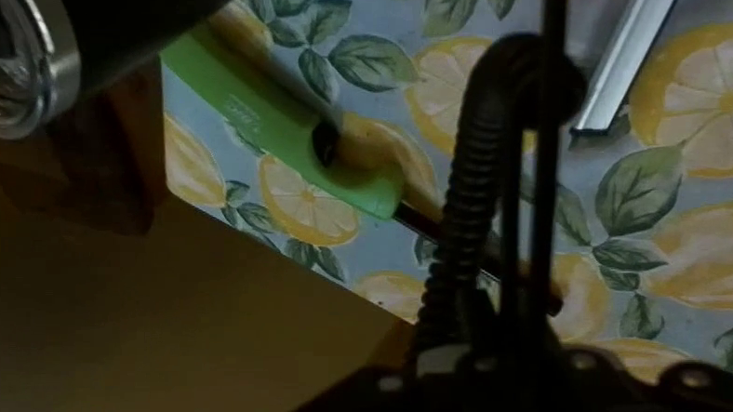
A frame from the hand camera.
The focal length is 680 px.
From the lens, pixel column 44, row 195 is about 1134 millimetres away.
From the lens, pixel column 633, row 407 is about 103 millimetres away.
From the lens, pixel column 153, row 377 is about 1202 millimetres away.
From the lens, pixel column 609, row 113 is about 317 millimetres away.
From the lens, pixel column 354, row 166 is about 423 millimetres away.
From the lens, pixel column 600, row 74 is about 304 millimetres away.
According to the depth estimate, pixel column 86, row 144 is 1067 millimetres from the camera.
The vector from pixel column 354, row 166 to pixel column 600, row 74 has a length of 165 millimetres.
